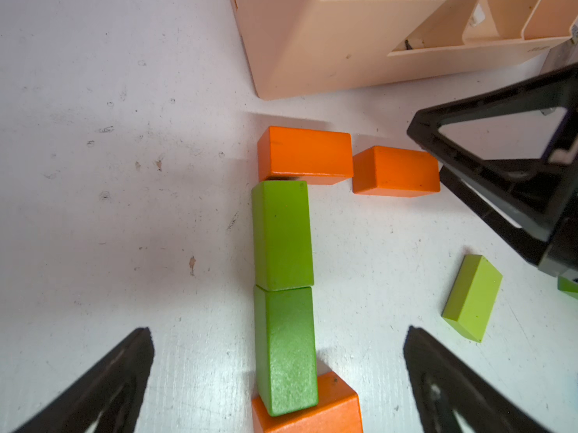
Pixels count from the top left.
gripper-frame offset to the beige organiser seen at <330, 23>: Right 26 millimetres, then up 100 millimetres, then forward 80 millimetres
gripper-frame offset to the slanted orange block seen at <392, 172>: Right 84 millimetres, then up 17 millimetres, then forward 111 millimetres
